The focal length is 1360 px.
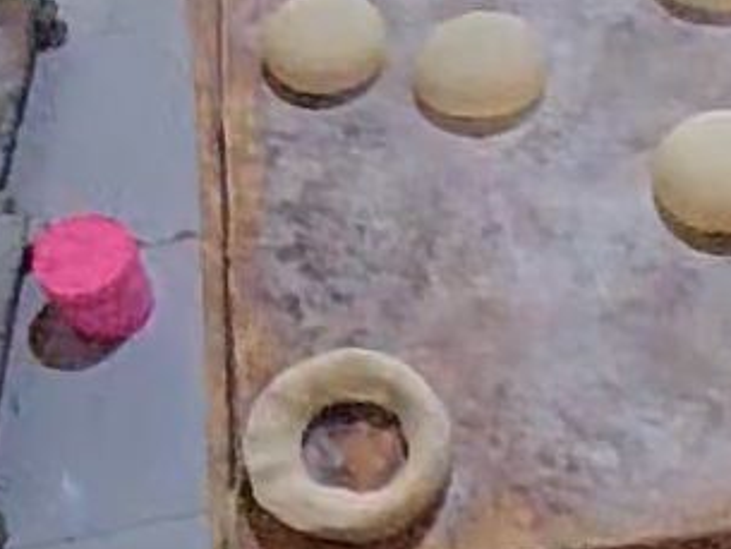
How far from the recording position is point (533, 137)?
62.0 cm

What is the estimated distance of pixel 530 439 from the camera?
0.535 m

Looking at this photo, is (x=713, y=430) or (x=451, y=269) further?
(x=451, y=269)

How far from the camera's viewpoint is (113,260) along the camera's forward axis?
1.871 meters

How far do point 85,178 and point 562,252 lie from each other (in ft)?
5.226

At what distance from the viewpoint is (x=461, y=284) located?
583 mm

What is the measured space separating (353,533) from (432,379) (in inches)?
2.87

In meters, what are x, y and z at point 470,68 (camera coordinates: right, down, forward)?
(0.051, -0.099, 0.647)

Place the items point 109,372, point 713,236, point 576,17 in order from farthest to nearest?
point 109,372
point 576,17
point 713,236

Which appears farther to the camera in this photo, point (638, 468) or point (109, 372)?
point (109, 372)

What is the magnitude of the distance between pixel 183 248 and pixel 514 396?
1387 mm

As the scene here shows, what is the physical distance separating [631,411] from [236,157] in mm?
225

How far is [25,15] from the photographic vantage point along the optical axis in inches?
87.45

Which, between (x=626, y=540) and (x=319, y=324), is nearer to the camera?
(x=626, y=540)

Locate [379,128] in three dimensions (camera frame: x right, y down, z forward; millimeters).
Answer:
(7, -69, 642)

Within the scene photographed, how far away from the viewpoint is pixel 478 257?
58.9 centimetres

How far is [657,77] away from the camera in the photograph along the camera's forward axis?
0.630 metres

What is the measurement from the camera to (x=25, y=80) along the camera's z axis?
210.3 centimetres

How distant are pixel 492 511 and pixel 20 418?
1.427 m

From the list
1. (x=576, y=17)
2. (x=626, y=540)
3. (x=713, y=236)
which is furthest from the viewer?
(x=576, y=17)

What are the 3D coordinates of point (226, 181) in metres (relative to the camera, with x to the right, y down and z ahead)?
(-0.064, -0.043, 0.635)

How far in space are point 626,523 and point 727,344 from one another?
88 mm

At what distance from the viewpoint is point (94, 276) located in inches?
73.79
